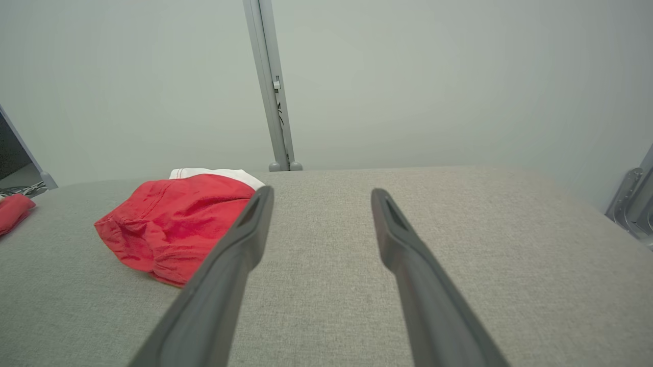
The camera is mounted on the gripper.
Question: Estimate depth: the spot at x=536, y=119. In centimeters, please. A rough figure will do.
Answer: about 64 cm

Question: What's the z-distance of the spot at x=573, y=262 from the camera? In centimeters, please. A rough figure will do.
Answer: about 25 cm

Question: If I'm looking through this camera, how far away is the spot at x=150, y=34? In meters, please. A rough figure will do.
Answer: about 0.64 m

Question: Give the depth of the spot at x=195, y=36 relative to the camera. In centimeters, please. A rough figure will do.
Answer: about 63 cm

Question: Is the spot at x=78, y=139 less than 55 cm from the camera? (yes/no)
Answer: no

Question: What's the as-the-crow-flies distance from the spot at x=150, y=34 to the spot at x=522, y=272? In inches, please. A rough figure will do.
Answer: about 36 in

